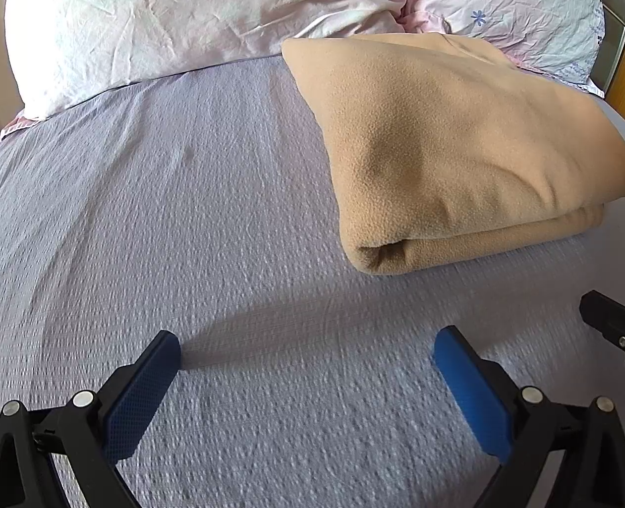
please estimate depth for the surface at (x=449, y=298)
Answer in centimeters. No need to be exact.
The camera is 12 cm from the surface at (x=449, y=298).
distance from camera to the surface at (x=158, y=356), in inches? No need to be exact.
That's 3 in.
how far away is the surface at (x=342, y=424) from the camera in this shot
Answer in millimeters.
About 90 mm.
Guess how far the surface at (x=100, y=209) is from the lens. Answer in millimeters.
The depth is 147 mm.
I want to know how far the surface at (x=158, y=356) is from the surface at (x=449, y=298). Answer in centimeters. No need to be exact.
Roughly 11 cm.
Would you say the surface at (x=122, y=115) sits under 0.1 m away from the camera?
No
